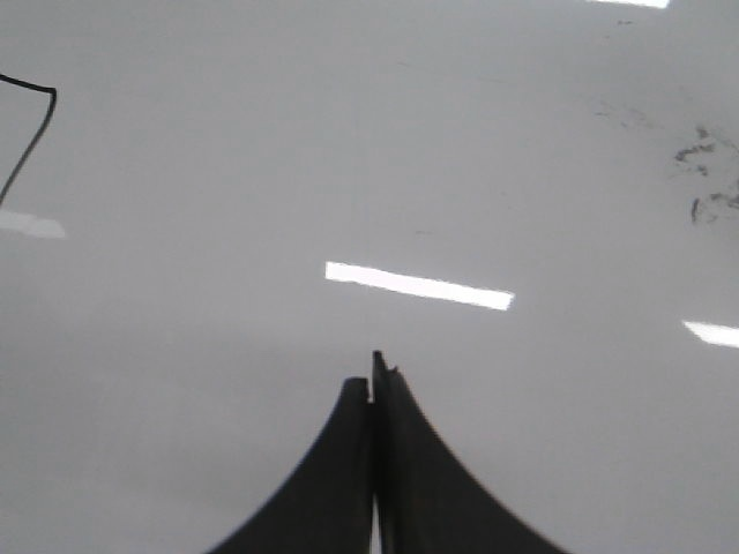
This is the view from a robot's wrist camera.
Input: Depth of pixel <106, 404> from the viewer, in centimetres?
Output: about 32.5 centimetres
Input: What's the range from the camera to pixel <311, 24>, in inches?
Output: about 13.6 inches
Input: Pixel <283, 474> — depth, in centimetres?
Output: about 32.1 centimetres
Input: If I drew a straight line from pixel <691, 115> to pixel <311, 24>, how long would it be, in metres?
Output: about 0.233 metres
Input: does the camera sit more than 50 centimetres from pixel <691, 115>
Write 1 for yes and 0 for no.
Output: 0
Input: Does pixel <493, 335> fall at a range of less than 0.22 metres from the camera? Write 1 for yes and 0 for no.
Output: 0
